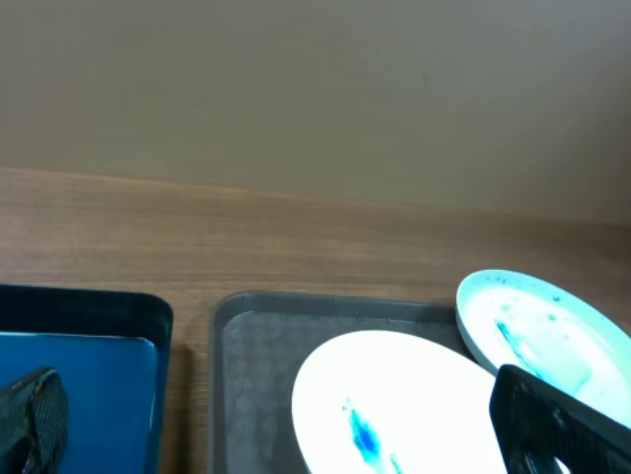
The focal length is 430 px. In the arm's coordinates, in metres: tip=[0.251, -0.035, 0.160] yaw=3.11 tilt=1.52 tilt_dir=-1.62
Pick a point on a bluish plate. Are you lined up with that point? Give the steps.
Bluish plate: pixel (561, 349)
Going straight down, the gripper lands: below the image
Error right in the image ≈ 0.309 m
Error up in the image ≈ 0.237 m
Image right, in the arm's axes = (cos(yaw), sin(yaw)) = (cos(3.11), sin(3.11)) = (-1.000, 0.032)
Image up, in the arm's axes = (-sin(yaw), cos(yaw)) = (-0.032, -1.000)
Move = error right * image right + error up * image up = 0.309 * (-1.000, 0.032) + 0.237 * (-0.032, -1.000) = (-0.317, -0.227) m
Target = tip + move = (0.251, -0.035) + (-0.317, -0.227) = (-0.066, -0.262) m
Length of the move = sqrt((-0.317)^2 + (-0.227)^2) = 0.390 m
Lined up (within 0.02 m)? 0.390 >= 0.02, so no
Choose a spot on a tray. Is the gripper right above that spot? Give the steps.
Tray: pixel (251, 356)
Going straight down, the gripper lands: below the image
Error right in the image ≈ 0.013 m
Error up in the image ≈ 0.185 m
Image right, in the arm's axes = (cos(yaw), sin(yaw)) = (cos(3.11), sin(3.11)) = (-1.000, 0.032)
Image up, in the arm's axes = (-sin(yaw), cos(yaw)) = (-0.032, -1.000)
Move = error right * image right + error up * image up = 0.013 * (-1.000, 0.032) + 0.185 * (-0.032, -1.000) = (-0.019, -0.185) m
Target = tip + move = (0.251, -0.035) + (-0.019, -0.185) = (0.232, -0.220) m
Length of the move = sqrt((-0.019)^2 + (-0.185)^2) = 0.186 m
Lined up (within 0.02 m)? 0.186 >= 0.02, so no
